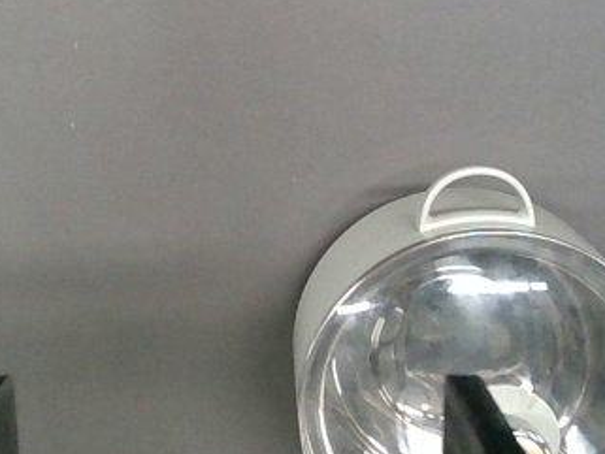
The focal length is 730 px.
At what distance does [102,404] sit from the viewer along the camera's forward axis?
62.6cm

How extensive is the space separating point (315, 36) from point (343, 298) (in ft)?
0.683

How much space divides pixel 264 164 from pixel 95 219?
0.476 feet

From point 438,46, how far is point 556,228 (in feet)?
0.544

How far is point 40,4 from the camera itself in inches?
21.38

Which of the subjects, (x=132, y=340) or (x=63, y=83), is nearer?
(x=63, y=83)

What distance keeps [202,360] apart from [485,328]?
0.752 feet

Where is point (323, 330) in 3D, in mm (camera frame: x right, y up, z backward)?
(12, -65, -475)

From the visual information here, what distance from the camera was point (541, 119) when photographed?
0.570 meters

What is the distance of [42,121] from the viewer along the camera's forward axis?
1.857 feet

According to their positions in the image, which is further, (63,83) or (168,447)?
(168,447)

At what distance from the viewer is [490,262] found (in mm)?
542

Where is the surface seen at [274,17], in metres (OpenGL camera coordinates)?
(-0.022, 0.161, -0.548)

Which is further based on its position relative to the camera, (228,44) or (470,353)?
(470,353)

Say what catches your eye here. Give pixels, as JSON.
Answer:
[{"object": "glass-lidded pot", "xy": [438, 340]}]

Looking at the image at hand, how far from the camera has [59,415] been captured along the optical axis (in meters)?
0.628

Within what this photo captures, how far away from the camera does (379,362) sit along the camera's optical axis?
58.6 centimetres

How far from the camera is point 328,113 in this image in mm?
567
